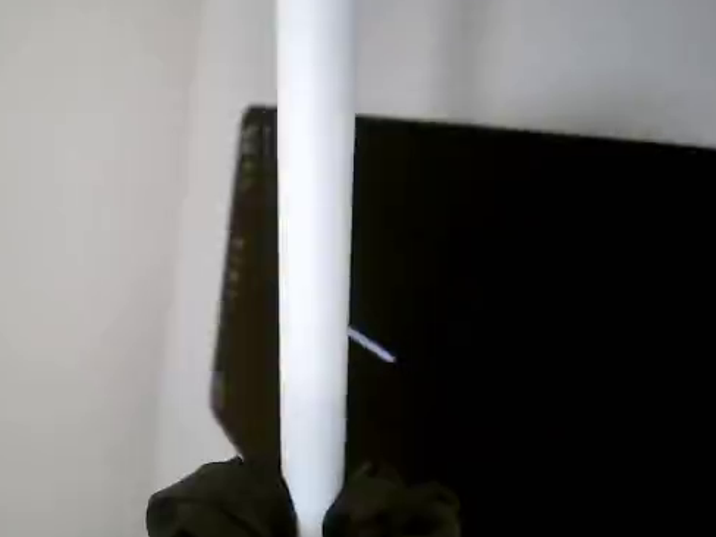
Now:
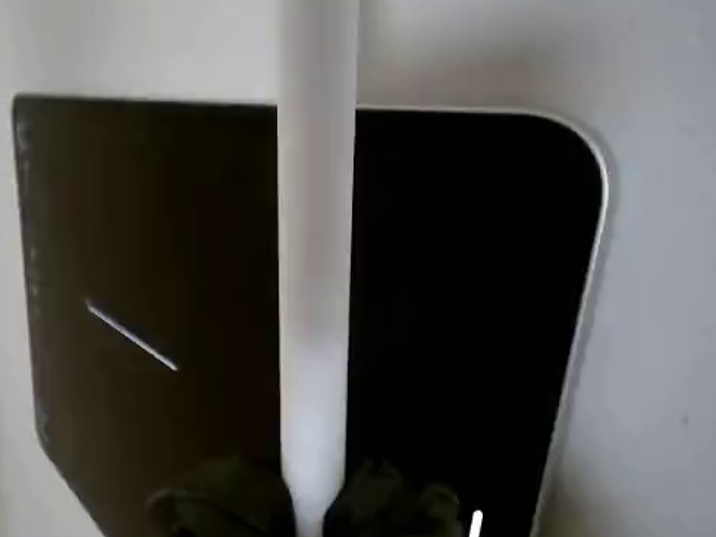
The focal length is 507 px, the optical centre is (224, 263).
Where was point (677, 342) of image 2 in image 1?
out of view
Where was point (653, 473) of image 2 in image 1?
out of view
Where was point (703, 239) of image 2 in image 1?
out of view
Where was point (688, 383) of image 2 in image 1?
out of view
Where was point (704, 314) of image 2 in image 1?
out of view
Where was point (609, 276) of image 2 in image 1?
out of view
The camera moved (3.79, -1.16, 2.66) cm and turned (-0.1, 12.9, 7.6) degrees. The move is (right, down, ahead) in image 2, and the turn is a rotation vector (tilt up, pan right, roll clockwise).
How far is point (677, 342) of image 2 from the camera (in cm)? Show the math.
Same point in image 1: out of view, so can't triangulate
Estimated depth ≈ 6.5 cm
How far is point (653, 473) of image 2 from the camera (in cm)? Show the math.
Same point in image 1: out of view, so can't triangulate
Estimated depth ≈ 6.9 cm
